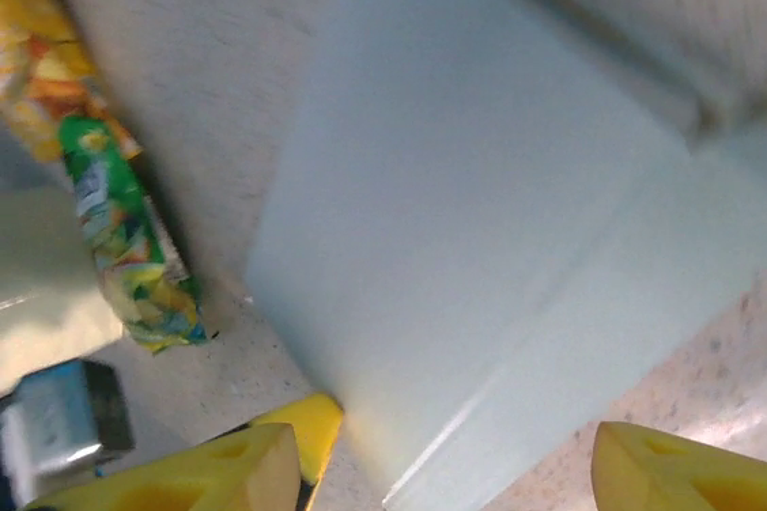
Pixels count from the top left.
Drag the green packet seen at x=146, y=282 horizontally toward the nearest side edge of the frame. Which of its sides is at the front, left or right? left
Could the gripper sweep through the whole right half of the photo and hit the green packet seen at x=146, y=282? no
